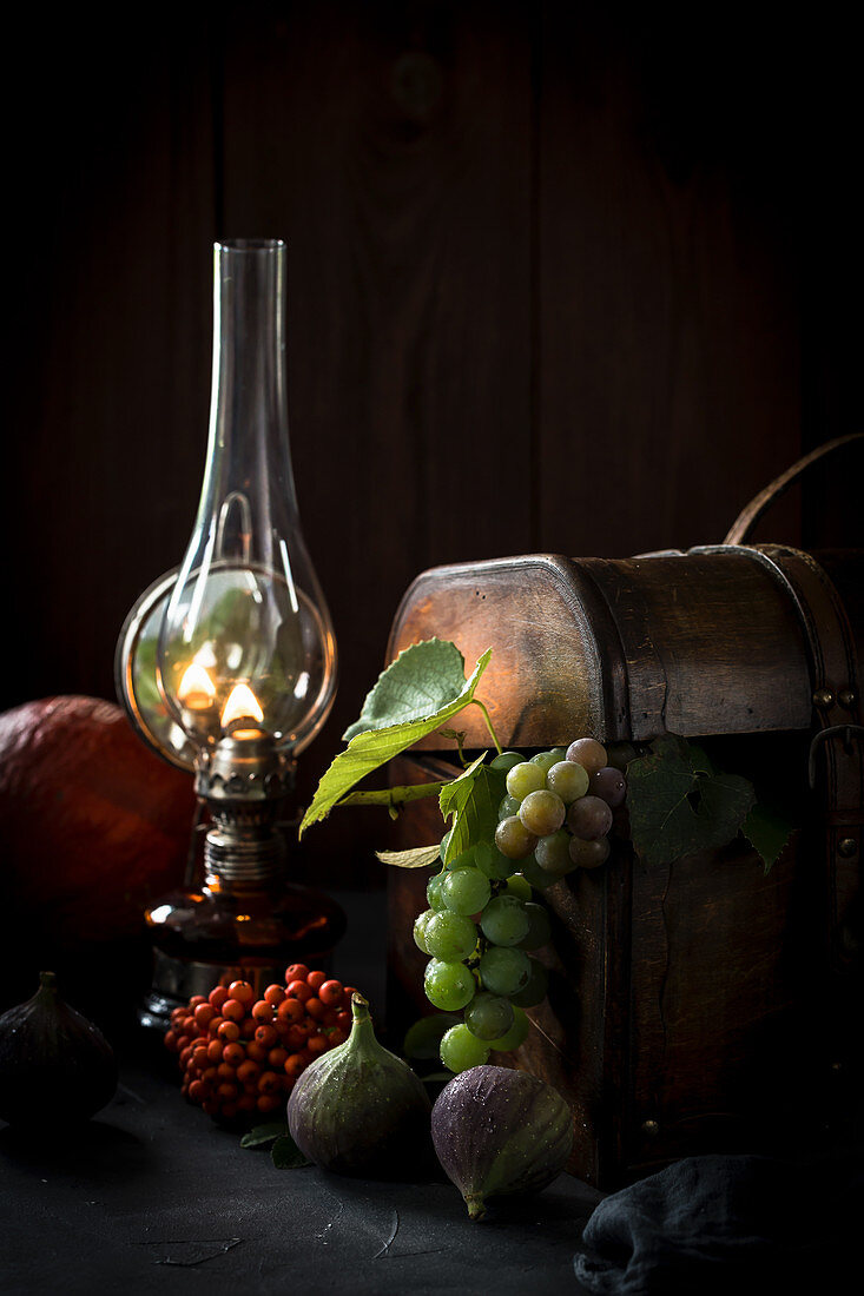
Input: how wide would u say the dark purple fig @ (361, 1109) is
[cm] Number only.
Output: 4.5
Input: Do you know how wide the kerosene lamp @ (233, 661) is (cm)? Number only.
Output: 8.6
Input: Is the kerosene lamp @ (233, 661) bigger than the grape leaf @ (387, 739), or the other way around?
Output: kerosene lamp
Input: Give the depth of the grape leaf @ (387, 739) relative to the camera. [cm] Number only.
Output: 60.9
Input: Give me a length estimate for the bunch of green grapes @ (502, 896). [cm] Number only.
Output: 11.3
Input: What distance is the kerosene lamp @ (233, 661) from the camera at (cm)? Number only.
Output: 74.7
